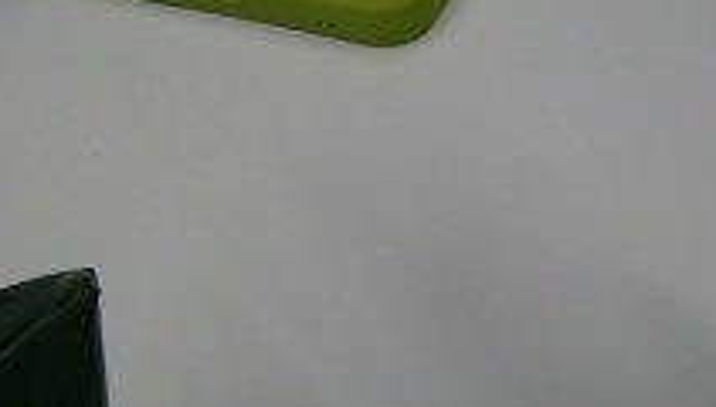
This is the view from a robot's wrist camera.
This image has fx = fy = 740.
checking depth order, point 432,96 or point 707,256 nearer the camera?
point 707,256

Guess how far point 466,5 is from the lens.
241 mm

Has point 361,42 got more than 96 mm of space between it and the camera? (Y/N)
Y

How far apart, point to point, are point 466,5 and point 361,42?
39 mm

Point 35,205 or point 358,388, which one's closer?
point 358,388

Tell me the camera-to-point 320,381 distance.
155 mm

